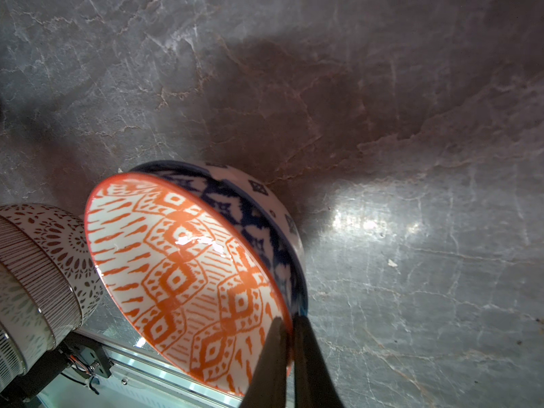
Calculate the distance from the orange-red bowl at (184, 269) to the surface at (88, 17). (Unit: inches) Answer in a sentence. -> The straight-line distance between the orange-red bowl at (184, 269) and the surface at (88, 17) is 6.4 inches.
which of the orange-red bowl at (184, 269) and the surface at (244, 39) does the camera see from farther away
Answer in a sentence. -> Measured from the camera, the farther of the orange-red bowl at (184, 269) and the surface at (244, 39) is the orange-red bowl at (184, 269).
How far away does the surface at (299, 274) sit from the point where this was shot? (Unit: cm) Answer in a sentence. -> Measured from the camera, the surface at (299, 274) is 9.7 centimetres away.
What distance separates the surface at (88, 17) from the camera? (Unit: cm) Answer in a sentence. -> The surface at (88, 17) lies at roughly 15.3 centimetres from the camera.
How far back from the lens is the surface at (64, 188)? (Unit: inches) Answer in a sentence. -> The camera sees the surface at (64, 188) at a depth of 9.4 inches.
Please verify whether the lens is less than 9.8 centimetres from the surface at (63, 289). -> No
